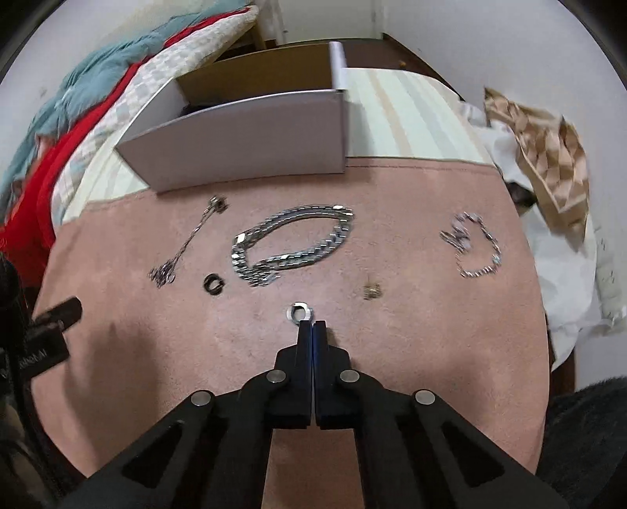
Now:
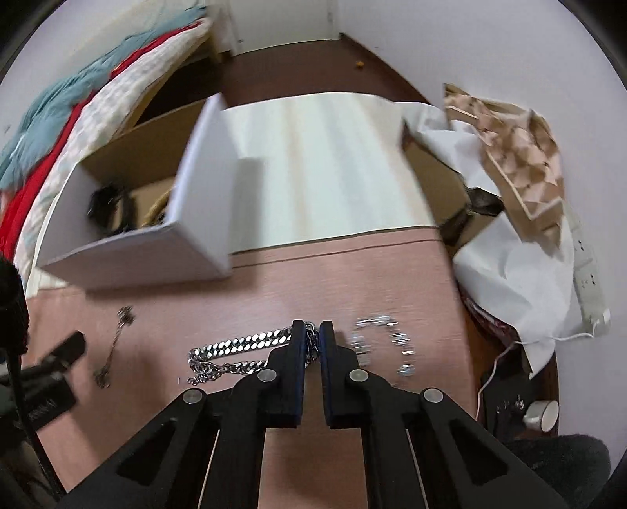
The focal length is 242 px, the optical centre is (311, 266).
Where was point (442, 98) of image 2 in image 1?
[483, 100]
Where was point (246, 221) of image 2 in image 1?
[355, 139]
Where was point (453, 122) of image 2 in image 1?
[493, 123]
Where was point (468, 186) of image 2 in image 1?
[506, 180]
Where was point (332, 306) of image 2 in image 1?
[437, 203]
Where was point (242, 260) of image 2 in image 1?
[356, 162]
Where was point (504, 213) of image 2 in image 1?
[536, 206]
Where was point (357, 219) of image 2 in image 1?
[445, 152]
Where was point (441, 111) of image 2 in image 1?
[481, 112]
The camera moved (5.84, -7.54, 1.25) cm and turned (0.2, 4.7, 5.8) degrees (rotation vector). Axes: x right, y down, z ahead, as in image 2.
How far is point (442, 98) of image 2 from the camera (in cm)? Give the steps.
Match in image 1: (483, 100)
Lens distortion: too large to triangulate
Depth by eye ≈ 68.1 cm
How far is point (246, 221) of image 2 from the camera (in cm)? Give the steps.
Match in image 1: (355, 139)
Lens distortion: too large to triangulate
Depth by eye ≈ 16.9 cm
